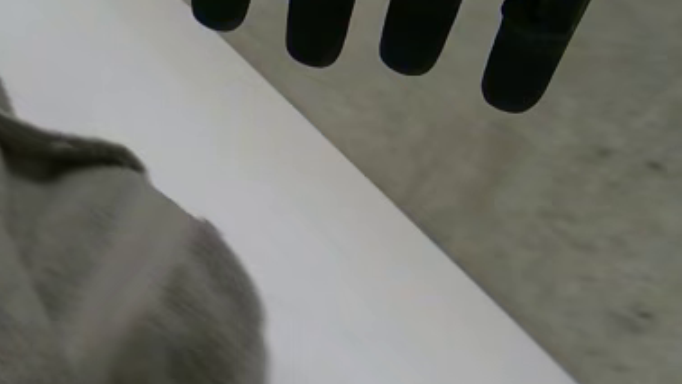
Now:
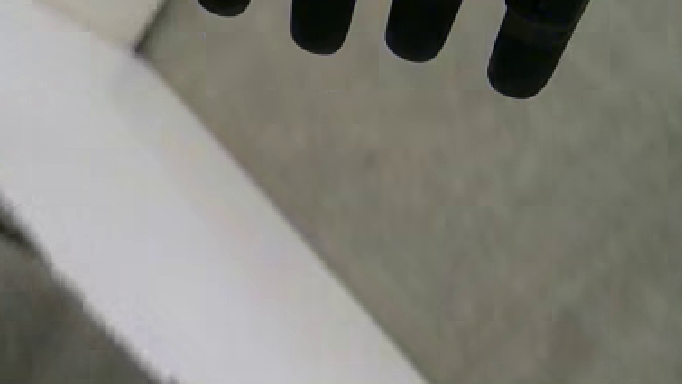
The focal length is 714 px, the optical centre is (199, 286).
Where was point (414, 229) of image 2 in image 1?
[369, 67]
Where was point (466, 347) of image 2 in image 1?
[419, 163]
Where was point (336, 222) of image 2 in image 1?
[302, 69]
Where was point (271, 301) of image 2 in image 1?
[248, 141]
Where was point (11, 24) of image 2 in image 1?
out of view
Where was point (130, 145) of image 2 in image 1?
[112, 19]
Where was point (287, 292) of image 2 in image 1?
[262, 133]
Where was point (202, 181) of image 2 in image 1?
[180, 45]
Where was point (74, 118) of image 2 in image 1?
[61, 1]
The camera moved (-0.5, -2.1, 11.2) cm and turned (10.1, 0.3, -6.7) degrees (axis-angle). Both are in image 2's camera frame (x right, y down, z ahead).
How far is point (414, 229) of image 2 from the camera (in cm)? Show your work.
In image 1: (369, 67)
Lens distortion: small
Corrected for the turn = (369, 67) rotated by (-10.1, -0.3, 6.7) degrees = (376, 219)
Disparity in x = 376 − 414 = -38 px
Pixels from centre = 376 − 199 = 177 px
Depth = (focal length × move right − pixels from centre × move ahead) / disparity = (714 × (-0.5) − 177 × 11.2) / (-38) = (-357 − 1982.4) / (-38) = -2339.4 / (-38) = 61.6 cm
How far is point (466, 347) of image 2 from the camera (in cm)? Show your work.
In image 1: (419, 163)
Lens distortion: small
Corrected for the turn = (419, 163) rotated by (-10.1, -0.3, 6.7) degrees = (418, 316)
Disparity in x = 418 − 466 = -48 px
Pixels from centre = 418 − 199 = 219 px
Depth = (focal length × move right − pixels from centre × move ahead) / disparity = (714 × (-0.5) − 219 × 11.2) / (-48) = (-357 − 2452.8) / (-48) = -2809.8 / (-48) = 58.5 cm
